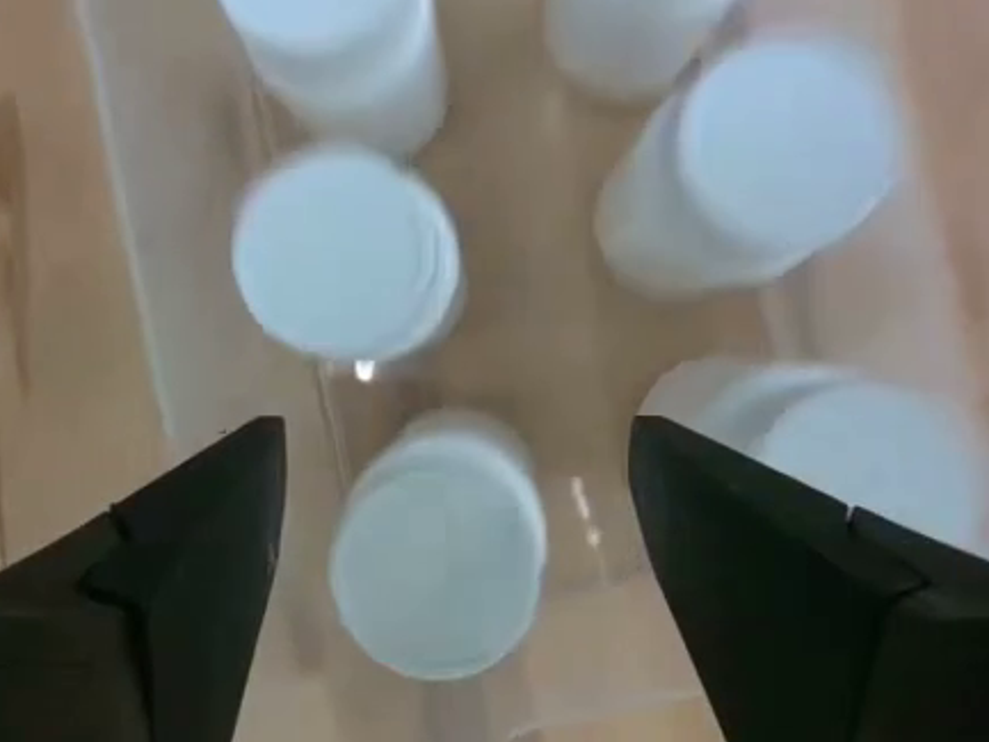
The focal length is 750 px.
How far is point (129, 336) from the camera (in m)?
0.210
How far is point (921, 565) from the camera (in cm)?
6.3
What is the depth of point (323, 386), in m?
0.203
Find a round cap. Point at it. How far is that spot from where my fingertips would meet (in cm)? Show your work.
Where the fingertips would meet: at (478, 457), depth ≈ 10.9 cm
Round cap: at (786, 140), depth ≈ 12.2 cm
Ahead = object depth − fingertip depth = 12.2 − 10.9 = 1.3 cm
Right of the fingertips ≈ 5.2 cm
Down from the fingertips ≈ -5.0 cm
Distance = √(ahead² + right² + down²) = √(1.3² + 5.2² + (-5.0)²) = 7.3 cm
